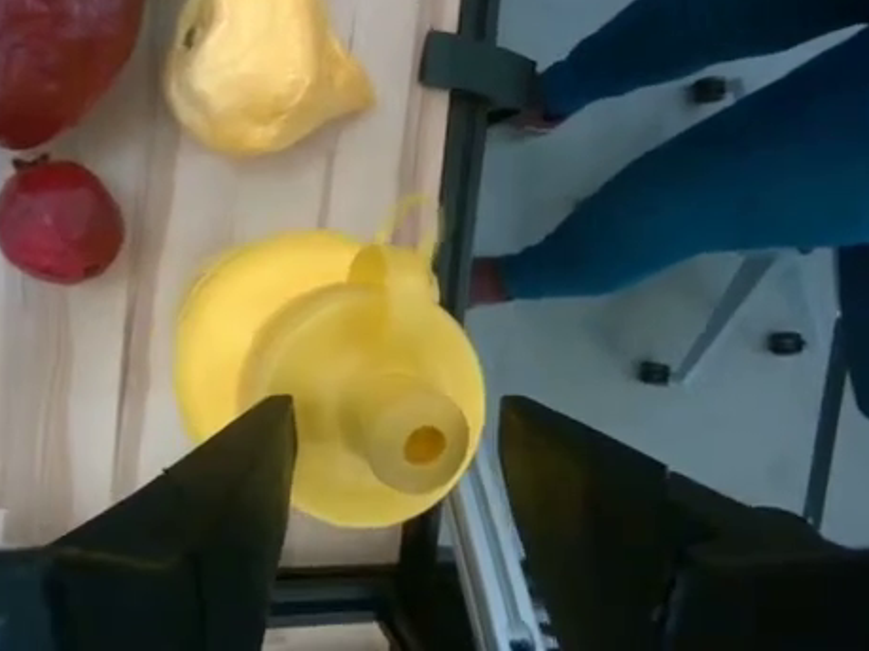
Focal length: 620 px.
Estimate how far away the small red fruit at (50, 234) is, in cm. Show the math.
Actual span: about 4.3 cm
Edge pixels: (26, 271), (91, 173)
Span in the image = sqrt((91 - 26)^2 + (271 - 173)^2) = 118 px
Depth = focal length * actual span / span in the image = 620 * 4.3 / 118 = 22.6 cm
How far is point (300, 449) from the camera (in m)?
0.114
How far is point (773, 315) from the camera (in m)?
1.465
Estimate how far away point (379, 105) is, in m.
0.293
